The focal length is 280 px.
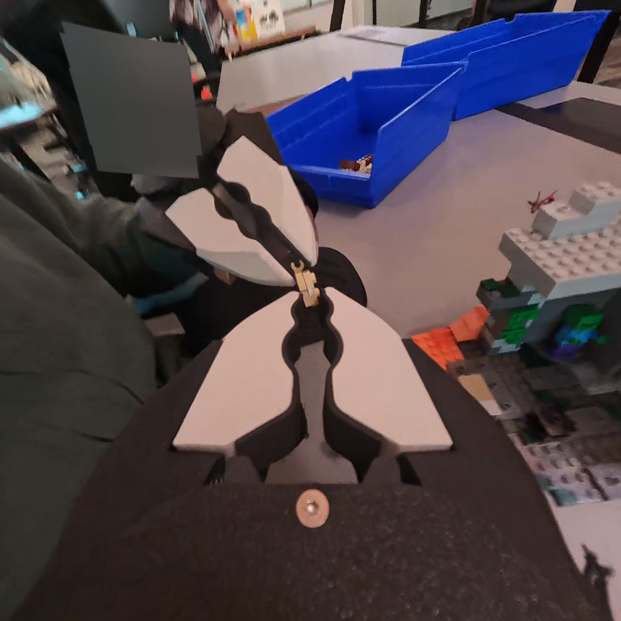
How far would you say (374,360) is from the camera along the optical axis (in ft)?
0.28

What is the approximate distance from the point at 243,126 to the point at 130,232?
7.10 inches

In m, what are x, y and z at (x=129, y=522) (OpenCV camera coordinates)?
(-0.033, 0.039, 0.051)

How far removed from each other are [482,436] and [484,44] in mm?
936

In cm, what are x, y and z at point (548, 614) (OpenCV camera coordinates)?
(3.3, 4.2, 3.8)

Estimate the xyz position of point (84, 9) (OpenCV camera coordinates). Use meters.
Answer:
(-0.099, -0.131, 0.124)

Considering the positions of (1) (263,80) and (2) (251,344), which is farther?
(1) (263,80)

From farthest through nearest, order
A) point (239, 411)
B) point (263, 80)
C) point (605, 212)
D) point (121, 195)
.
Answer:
point (121, 195) > point (263, 80) > point (605, 212) > point (239, 411)

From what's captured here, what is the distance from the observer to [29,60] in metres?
0.12

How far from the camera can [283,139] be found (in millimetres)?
464

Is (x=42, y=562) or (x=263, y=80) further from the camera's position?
(x=263, y=80)

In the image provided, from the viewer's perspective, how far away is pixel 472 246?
1.016ft

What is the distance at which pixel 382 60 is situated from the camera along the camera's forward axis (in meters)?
0.78

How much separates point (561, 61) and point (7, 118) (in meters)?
3.95

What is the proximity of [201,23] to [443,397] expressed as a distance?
3.76 metres

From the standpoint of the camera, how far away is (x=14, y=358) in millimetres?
158

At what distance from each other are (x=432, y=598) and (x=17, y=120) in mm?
3730

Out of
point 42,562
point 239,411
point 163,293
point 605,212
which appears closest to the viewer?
point 239,411

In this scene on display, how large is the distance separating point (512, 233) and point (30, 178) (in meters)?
0.39

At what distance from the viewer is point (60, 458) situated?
148 millimetres

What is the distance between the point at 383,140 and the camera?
1.069ft

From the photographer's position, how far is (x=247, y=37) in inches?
93.74

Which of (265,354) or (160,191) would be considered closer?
(265,354)
